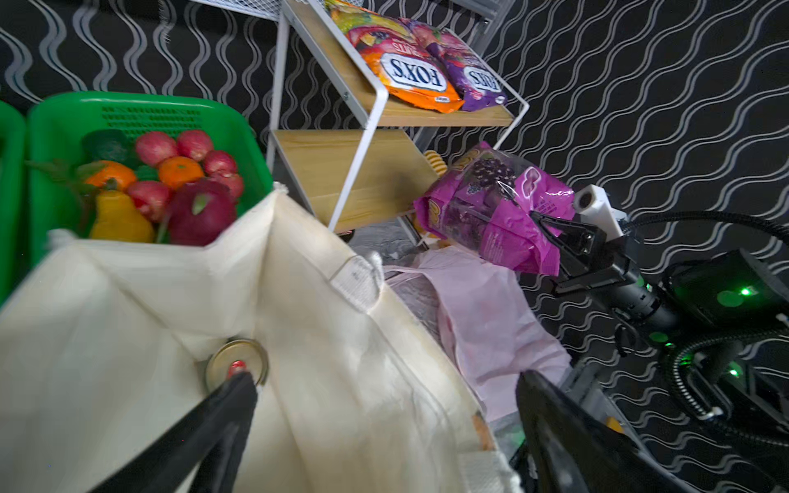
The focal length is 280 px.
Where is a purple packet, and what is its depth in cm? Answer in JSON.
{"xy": [475, 208], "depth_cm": 31.6}
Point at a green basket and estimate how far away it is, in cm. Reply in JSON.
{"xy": [75, 114], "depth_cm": 40.3}
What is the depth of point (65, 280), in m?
0.144
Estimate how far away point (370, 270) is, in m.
0.206
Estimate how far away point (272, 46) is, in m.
0.505
